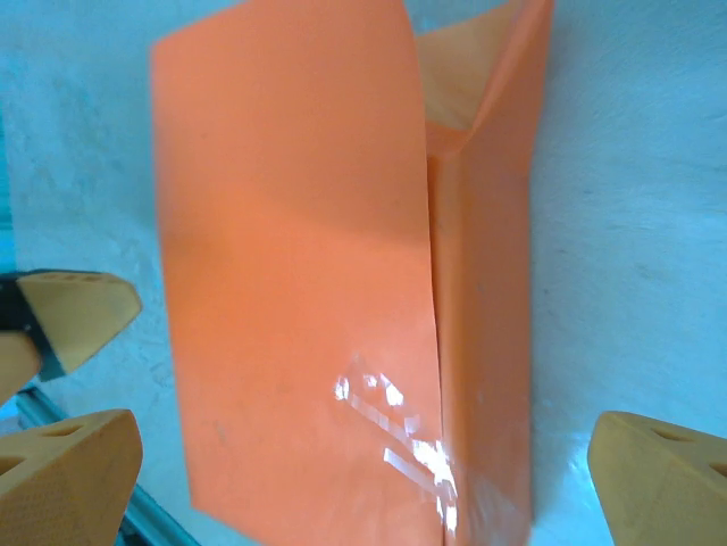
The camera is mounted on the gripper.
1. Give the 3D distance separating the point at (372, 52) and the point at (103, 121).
33.8 cm
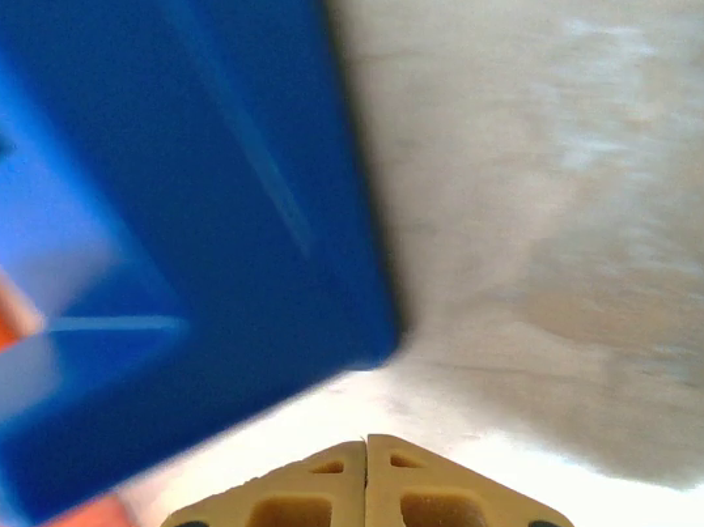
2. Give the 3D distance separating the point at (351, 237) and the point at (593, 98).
4.2 cm
